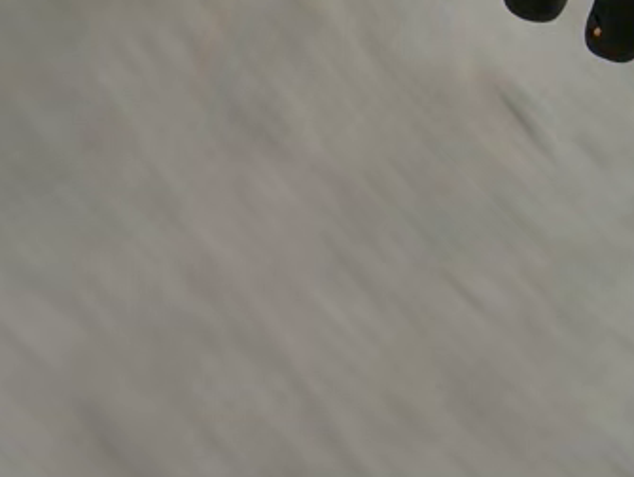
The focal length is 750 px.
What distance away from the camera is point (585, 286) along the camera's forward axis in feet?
1.919

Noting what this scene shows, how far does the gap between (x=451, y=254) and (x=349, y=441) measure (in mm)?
164

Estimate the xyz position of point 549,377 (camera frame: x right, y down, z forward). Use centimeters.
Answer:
(17.9, 10.7, 57.8)

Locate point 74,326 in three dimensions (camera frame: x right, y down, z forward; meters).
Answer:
(-0.187, 0.068, 0.574)

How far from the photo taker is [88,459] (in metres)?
0.565

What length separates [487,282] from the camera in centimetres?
58.4

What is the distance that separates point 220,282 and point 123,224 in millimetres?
89

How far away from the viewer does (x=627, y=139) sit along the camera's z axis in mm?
597

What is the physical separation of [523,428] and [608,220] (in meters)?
0.176

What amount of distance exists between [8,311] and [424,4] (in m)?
0.410

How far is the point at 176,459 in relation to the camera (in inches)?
22.29

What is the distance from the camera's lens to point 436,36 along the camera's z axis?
1.972 feet

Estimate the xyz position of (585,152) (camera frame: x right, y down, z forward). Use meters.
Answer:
(0.214, -0.069, 0.595)

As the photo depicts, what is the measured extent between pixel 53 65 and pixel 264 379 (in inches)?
11.83

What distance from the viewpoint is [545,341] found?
580 mm

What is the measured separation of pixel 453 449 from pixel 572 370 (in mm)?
111

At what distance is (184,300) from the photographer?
57.7 centimetres

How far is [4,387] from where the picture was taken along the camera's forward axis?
568 mm
